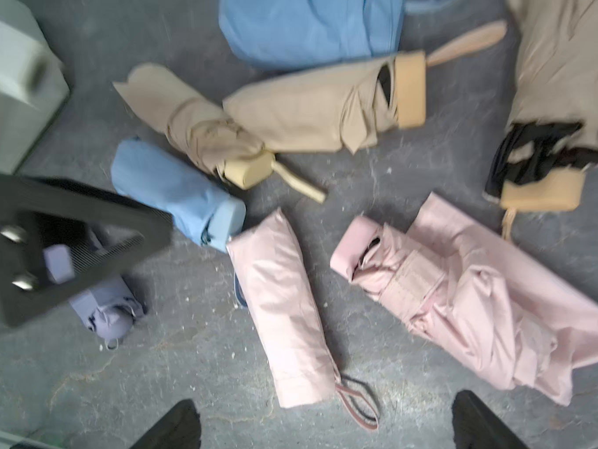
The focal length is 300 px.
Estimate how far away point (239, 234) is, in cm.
31.9
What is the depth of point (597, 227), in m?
0.24
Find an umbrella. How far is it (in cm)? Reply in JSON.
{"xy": [472, 294], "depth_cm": 20.4}
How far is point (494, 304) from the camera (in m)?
0.21
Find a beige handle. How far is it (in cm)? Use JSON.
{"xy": [483, 36], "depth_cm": 22.2}
